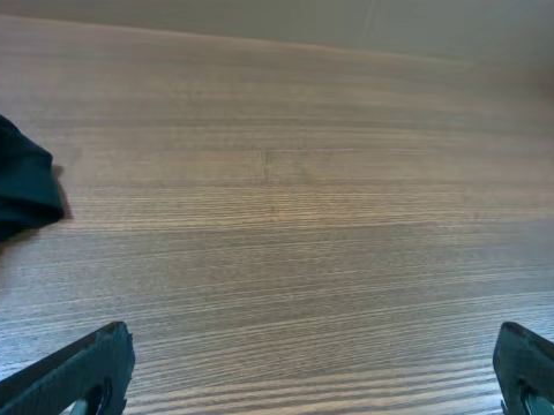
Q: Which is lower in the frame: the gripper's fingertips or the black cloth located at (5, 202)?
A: In the frame, the gripper's fingertips appear lower than the black cloth located at (5, 202).
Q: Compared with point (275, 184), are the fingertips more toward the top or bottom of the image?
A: The fingertips are nearer the bottom of the image than point (275, 184).
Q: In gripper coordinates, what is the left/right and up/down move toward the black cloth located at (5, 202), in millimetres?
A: Shift 209 mm to the left and 34 mm down.
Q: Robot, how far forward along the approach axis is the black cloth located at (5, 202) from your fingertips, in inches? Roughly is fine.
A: Close to 6 in.
